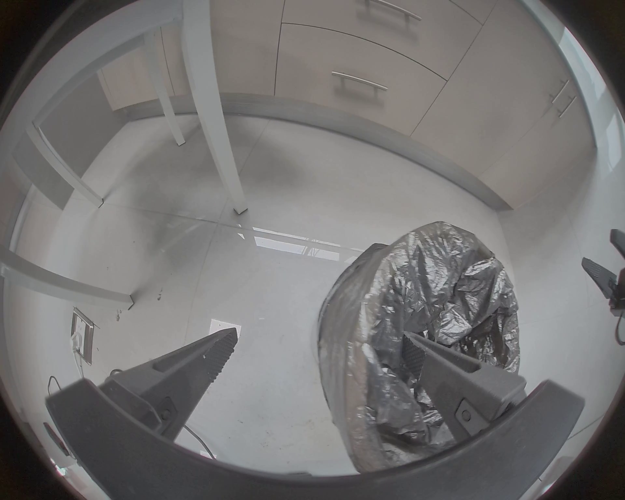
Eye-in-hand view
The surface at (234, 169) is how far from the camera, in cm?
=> approx. 25.0 centimeters
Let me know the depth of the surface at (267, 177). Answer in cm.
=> approx. 41.0 centimeters
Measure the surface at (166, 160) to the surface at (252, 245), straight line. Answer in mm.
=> approx. 413 millimeters
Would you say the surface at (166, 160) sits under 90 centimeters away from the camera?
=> yes
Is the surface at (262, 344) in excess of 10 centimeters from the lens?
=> yes
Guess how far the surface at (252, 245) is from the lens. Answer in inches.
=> approx. 13.4 inches
